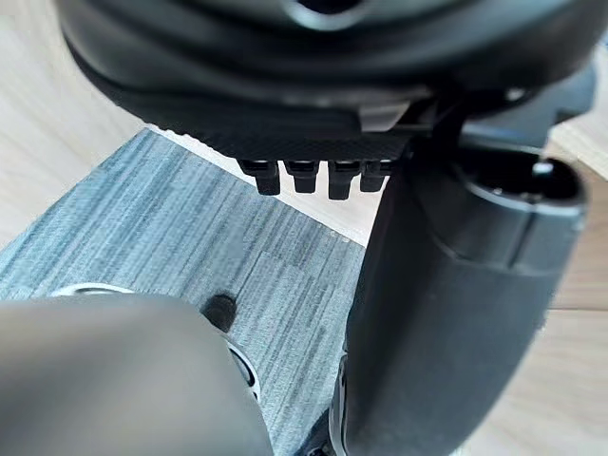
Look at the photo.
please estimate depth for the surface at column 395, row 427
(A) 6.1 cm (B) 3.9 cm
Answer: A
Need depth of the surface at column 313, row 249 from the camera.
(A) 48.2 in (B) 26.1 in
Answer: B
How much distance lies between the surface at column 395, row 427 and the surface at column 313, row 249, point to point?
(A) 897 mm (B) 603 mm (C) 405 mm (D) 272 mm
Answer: B
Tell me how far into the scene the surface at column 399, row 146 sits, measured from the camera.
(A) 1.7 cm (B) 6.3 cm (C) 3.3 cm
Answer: B
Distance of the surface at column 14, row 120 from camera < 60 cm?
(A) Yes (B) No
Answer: A
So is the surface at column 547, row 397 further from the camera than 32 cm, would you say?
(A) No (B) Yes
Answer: B
